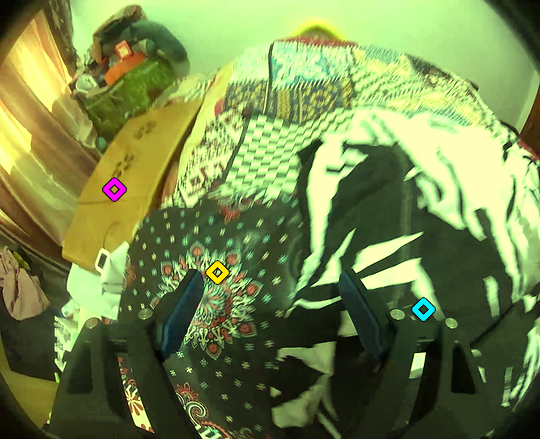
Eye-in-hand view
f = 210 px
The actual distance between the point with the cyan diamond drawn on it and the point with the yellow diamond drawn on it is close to 17.7 cm.
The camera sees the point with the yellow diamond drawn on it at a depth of 18.3 cm.
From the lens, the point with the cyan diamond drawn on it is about 11.0 cm away.
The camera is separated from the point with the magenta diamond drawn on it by 38.1 cm.
